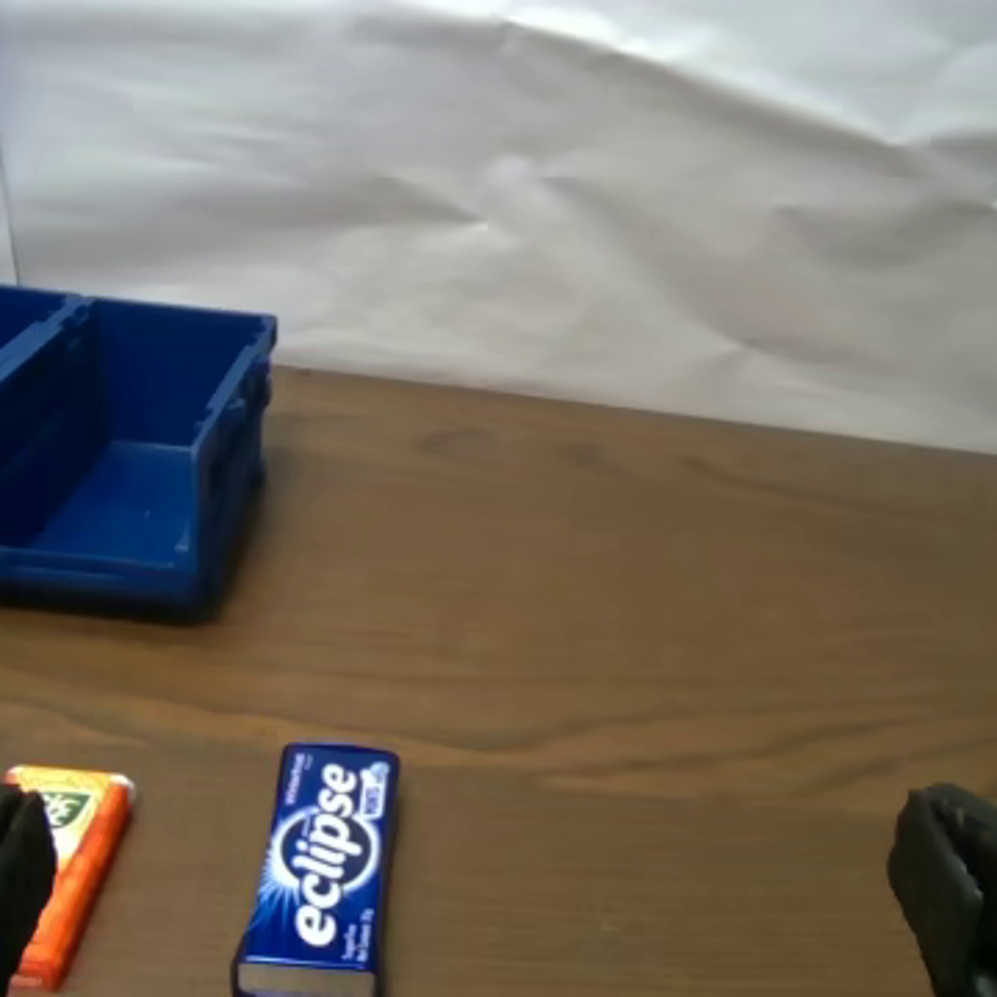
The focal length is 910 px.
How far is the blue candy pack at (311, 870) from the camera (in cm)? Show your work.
Real size ~ 3.4 cm
Edge pixels: (264, 867), (385, 877)
Apparent size = sqrt((385 - 264)**2 + (877 - 867)**2) = 121 px
Distance = focal length * real size / apparent size = 910 * 3.4 / 121 = 25.6 cm
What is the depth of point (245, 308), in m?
0.571
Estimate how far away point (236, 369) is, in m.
0.391
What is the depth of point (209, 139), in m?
0.518
